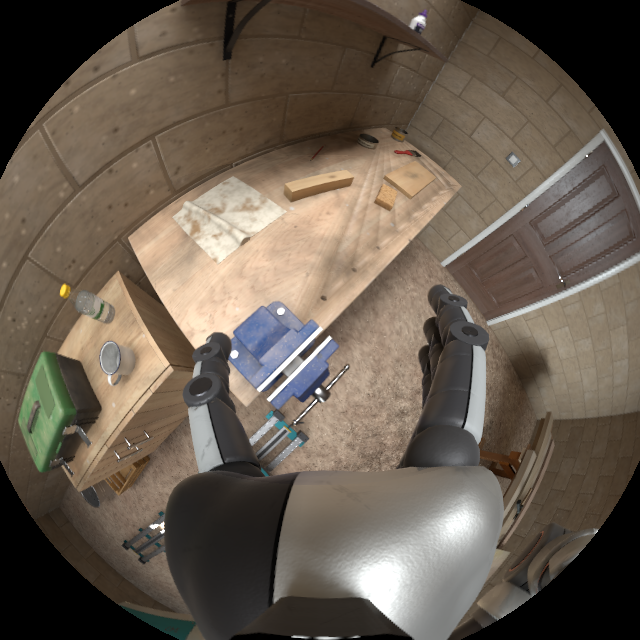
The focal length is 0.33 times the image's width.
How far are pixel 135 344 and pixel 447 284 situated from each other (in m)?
2.26

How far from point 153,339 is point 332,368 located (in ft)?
3.54

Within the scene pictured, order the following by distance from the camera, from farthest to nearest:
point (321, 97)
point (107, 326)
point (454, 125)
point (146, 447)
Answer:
point (454, 125), point (146, 447), point (321, 97), point (107, 326)

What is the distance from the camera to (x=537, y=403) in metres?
1.62

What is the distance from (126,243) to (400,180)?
3.360 feet

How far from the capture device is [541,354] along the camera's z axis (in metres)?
1.34

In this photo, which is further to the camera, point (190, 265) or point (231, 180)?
point (231, 180)

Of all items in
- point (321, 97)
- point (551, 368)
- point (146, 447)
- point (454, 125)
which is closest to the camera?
point (321, 97)

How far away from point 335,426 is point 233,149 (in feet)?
4.97

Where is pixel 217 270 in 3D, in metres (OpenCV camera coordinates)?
(-0.247, -0.119, 0.457)

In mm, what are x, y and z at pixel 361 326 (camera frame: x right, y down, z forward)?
(293, 46, 1467)

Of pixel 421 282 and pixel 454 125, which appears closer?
pixel 454 125

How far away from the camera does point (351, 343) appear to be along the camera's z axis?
1416 mm

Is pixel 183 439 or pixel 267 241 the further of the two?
pixel 183 439

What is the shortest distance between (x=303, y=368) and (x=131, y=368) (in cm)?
49.6

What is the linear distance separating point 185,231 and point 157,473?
5.172ft

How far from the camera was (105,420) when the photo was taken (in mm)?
340

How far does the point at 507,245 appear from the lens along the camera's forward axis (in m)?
1.16

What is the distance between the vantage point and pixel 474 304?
1809 mm

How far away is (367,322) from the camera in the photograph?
4.853ft

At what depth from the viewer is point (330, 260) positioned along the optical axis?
1.724 ft

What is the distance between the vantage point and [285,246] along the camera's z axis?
0.51m

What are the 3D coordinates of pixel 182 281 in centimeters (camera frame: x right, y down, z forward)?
(-33.4, -9.4, 43.1)
